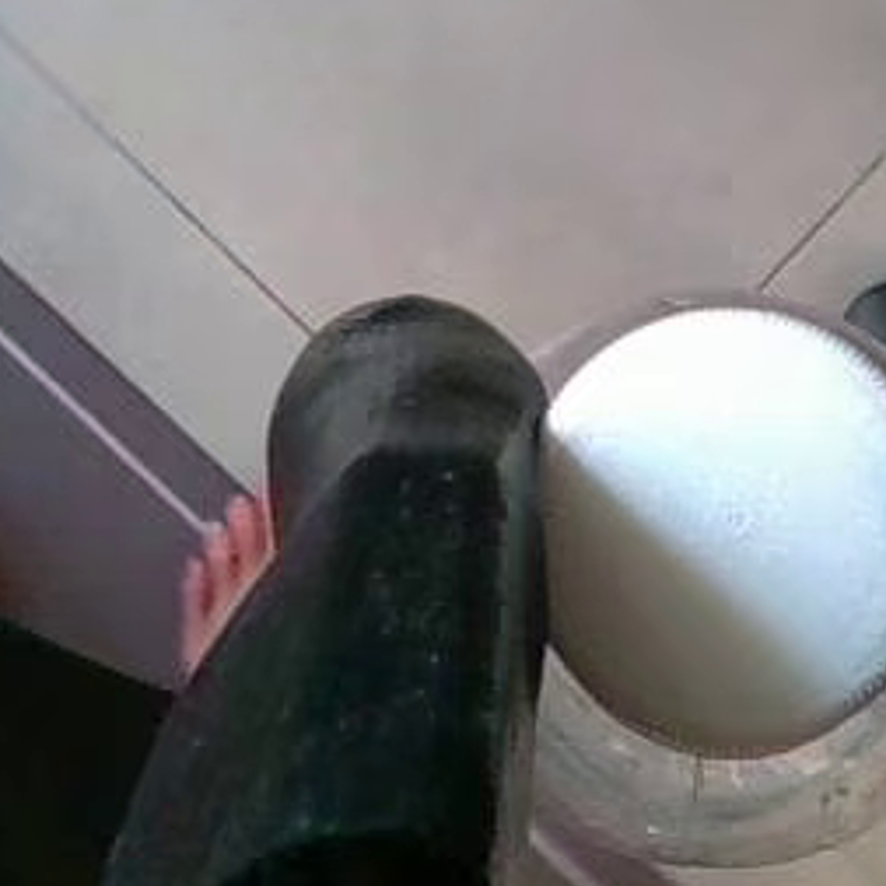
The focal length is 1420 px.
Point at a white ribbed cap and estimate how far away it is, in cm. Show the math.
Pixel: (740, 481)
Edges: (740, 309), (740, 754)
Size in the image = 754 - 309 = 445 px
True size ≈ 2.7 cm
Depth = focal length × true size / size in the image = 1420 × 2.7 / 445 = 8.6 cm
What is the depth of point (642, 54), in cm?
61.4
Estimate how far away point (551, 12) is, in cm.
62.9
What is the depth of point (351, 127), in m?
0.649
